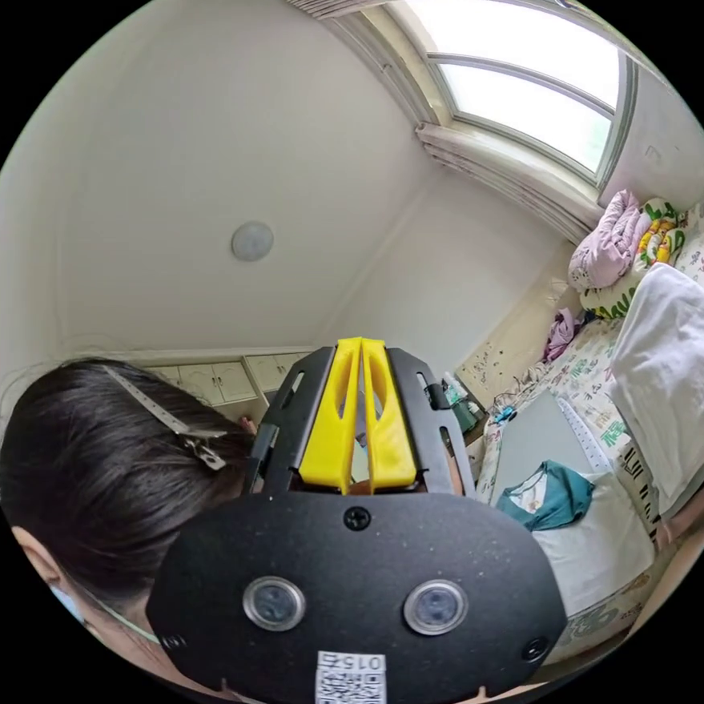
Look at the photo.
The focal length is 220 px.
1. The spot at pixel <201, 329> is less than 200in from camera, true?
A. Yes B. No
A. Yes
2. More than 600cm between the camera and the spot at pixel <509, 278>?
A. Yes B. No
B. No
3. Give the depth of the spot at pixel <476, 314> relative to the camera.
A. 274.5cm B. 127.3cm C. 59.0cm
A. 274.5cm
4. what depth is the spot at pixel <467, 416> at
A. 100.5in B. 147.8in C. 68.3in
A. 100.5in
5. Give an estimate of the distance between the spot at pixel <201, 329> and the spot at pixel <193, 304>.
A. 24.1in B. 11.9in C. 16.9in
C. 16.9in
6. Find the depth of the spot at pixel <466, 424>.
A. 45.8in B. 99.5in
B. 99.5in
